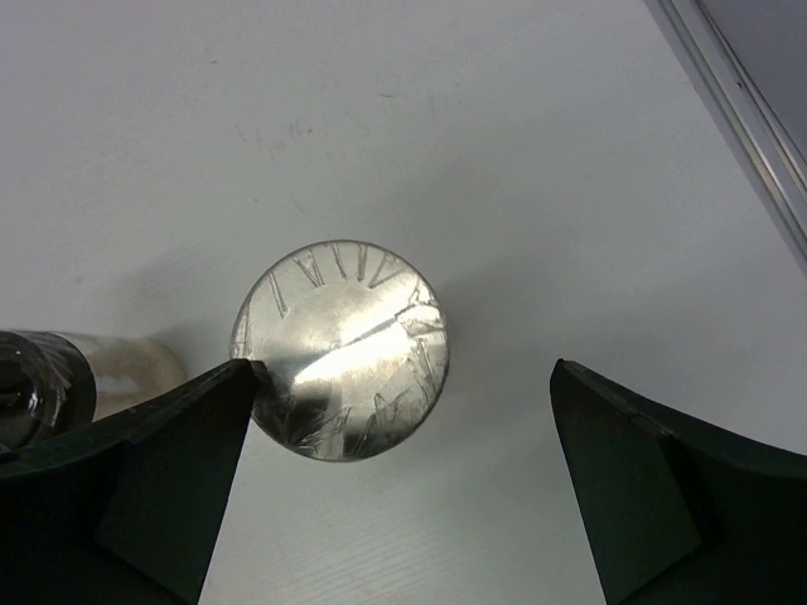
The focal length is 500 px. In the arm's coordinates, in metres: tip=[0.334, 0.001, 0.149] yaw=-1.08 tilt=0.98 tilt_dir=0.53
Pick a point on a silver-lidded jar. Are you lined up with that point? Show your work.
Silver-lidded jar: at (341, 366)
Going straight down, the gripper lands at: (399, 370)
Gap right in the picture ≈ -0.017 m
Gap up in the picture ≈ 0.001 m
Picture right, in the arm's axes = (cos(yaw), sin(yaw)) = (cos(-1.08), sin(-1.08)) = (0.471, -0.882)
Picture up, in the arm's axes = (-sin(yaw), cos(yaw)) = (0.882, 0.471)
Move = gap right × picture right + gap up × picture up = -0.017 × (0.471, -0.882) + 0.001 × (0.882, 0.471) = (-0.007, 0.015) m
Target = tip + move = (0.334, 0.001) + (-0.007, 0.015) = (0.327, 0.016) m
Distance to move = √((-0.007)² + 0.015²) = 0.017 m
Lined up (within 0.02 m)? 0.017 < 0.02, so yes
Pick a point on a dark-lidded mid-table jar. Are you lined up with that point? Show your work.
Dark-lidded mid-table jar: at (38, 378)
Going straight down, the gripper lands at: (399, 370)
Gap right in the picture ≈ -0.150 m
Gap up in the picture ≈ -0.004 m
Picture right, in the arm's axes = (cos(yaw), sin(yaw)) = (cos(-1.08), sin(-1.08)) = (0.471, -0.882)
Picture up, in the arm's axes = (-sin(yaw), cos(yaw)) = (0.882, 0.471)
Move = gap right × picture right + gap up × picture up = -0.150 × (0.471, -0.882) + (-0.004) × (0.882, 0.471) = (-0.074, 0.130) m
Target = tip + move = (0.334, 0.001) + (-0.074, 0.130) = (0.260, 0.131) m
Distance to move = √((-0.074)² + 0.130²) = 0.150 m
Lined up (within 0.02 m)? 0.150 ≥ 0.02, so no
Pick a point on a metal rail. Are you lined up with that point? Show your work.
Metal rail: at (738, 114)
Going straight down, the gripper lands at: (399, 370)
Gap right in the picture ≈ 0.209 m
Gap up in the picture ≈ 0.160 m
Picture right, in the arm's axes = (cos(yaw), sin(yaw)) = (cos(-1.08), sin(-1.08)) = (0.471, -0.882)
Picture up, in the arm's axes = (-sin(yaw), cos(yaw)) = (0.882, 0.471)
Move = gap right × picture right + gap up × picture up = 0.209 × (0.471, -0.882) + 0.160 × (0.882, 0.471) = (0.240, -0.109) m
Target = tip + move = (0.334, 0.001) + (0.240, -0.109) = (0.574, -0.108) m
Distance to move = √(0.240² + (-0.109)²) = 0.264 m
Lined up (within 0.02 m)? 0.264 ≥ 0.02, so no
